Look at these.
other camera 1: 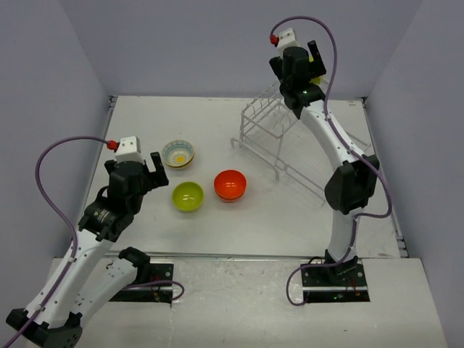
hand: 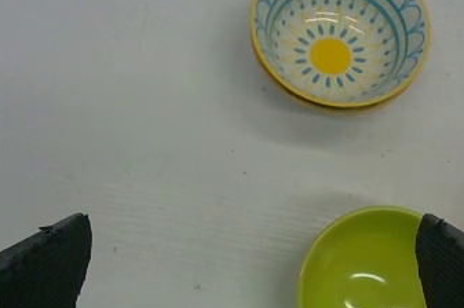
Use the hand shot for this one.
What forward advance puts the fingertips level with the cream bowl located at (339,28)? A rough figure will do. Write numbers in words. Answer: ten inches
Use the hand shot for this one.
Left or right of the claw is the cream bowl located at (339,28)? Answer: right
